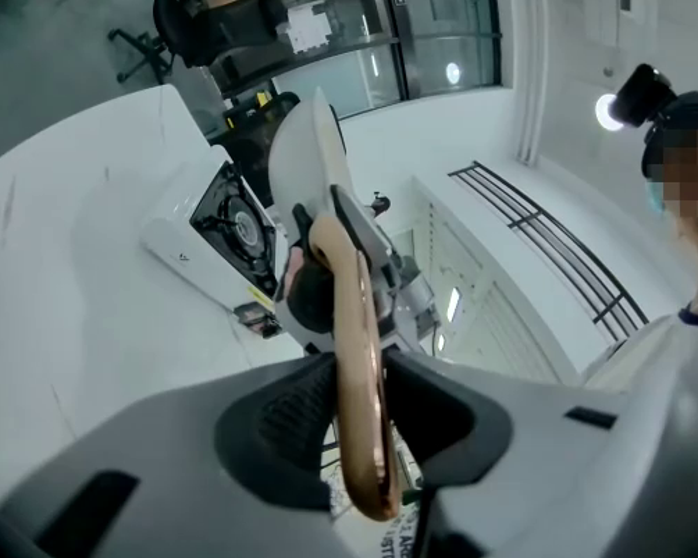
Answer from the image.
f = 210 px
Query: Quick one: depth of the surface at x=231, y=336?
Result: Estimated at 35 cm.
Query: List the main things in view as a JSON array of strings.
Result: ["gripper", "shiny tan handle-like item", "portable stove", "white table", "office chair", "black metal railing", "person", "glass panels", "ceiling light"]
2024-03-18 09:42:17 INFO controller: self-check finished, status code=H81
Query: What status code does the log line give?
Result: The log line gives the status code H81.
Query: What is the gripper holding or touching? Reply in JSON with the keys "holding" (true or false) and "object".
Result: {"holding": true, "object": "long, shiny tan or copper-coloured handle-like item"}
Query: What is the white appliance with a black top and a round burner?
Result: A portable stove
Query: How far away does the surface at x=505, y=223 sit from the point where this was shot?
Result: It's about 233 cm away.
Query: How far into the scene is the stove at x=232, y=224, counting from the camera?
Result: That's 32 cm.
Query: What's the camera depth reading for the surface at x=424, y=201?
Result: Depth: 362 cm.
